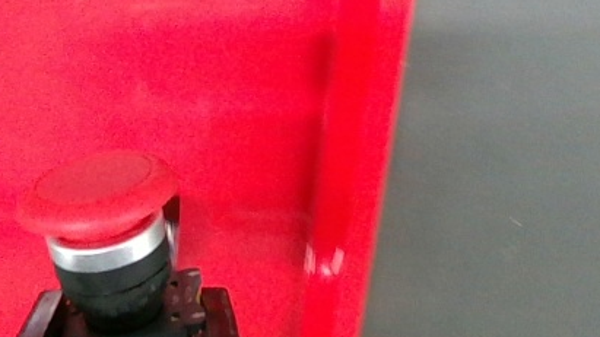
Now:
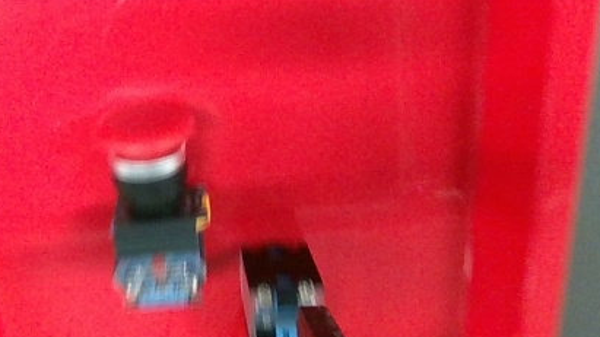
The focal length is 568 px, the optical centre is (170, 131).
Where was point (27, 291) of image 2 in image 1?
out of view
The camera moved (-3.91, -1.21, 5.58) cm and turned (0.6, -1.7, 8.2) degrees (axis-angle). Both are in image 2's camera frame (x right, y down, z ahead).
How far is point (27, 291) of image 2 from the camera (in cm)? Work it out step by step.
Match in image 1: out of view, so can't triangulate
Depth by eye: about 26.0 cm
